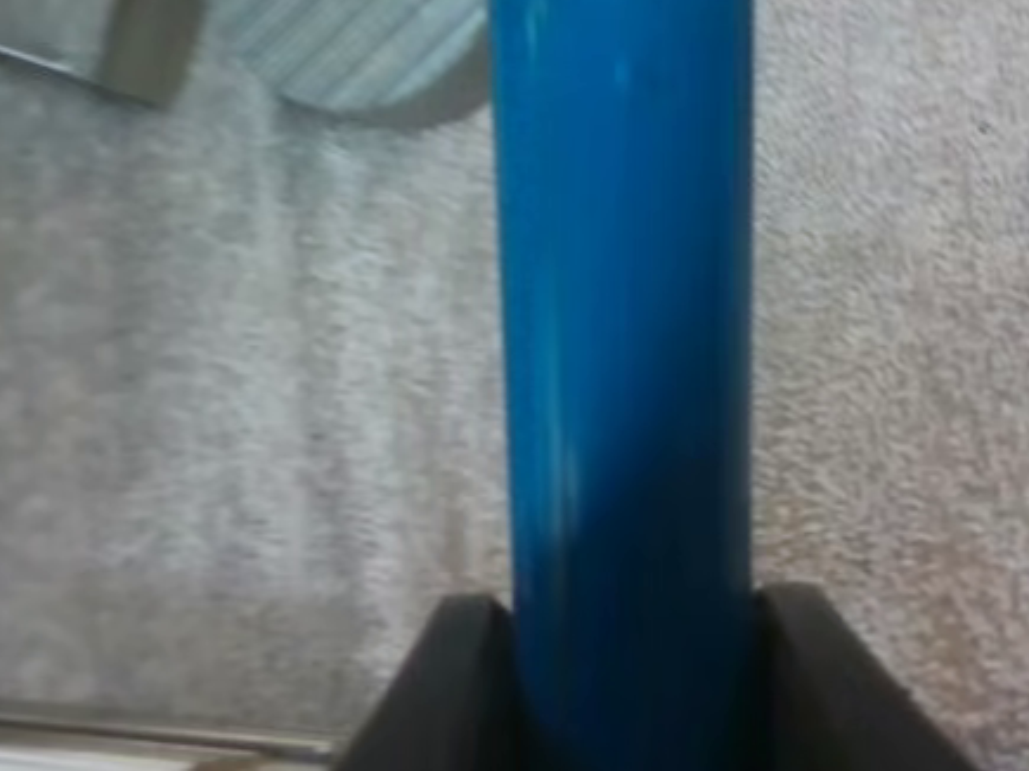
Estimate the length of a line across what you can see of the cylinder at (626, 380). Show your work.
True span ≈ 1.5 cm
Edge pixels: (507, 380), (748, 380)
Span in the image = 748 - 507 = 241 px
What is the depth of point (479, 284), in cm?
24.6
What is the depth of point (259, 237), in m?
0.255
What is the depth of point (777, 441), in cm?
23.4
